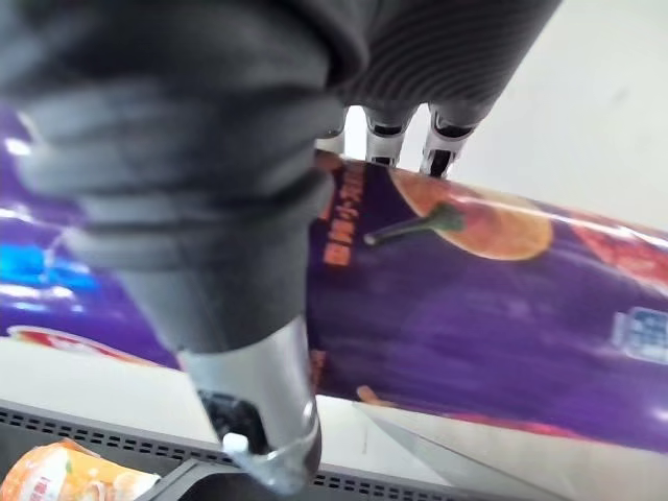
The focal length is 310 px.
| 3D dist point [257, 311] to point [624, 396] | 11 centimeters. |
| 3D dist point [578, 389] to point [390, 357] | 6 centimeters. |
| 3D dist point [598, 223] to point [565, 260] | 2 centimeters. |
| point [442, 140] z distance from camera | 12 centimeters. |
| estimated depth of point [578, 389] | 9 centimeters. |
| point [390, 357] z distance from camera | 9 centimeters. |
